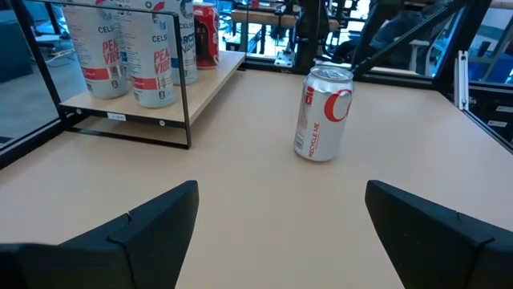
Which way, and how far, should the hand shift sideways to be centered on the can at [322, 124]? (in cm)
right: 7.6 cm

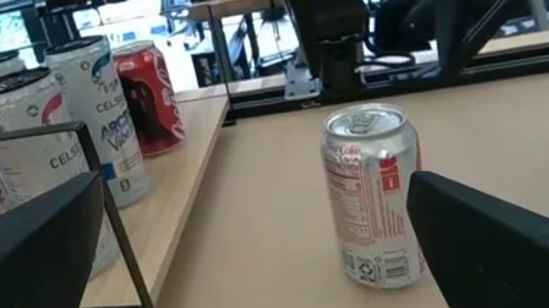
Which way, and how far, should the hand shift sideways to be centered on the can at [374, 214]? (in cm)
right: 9.9 cm

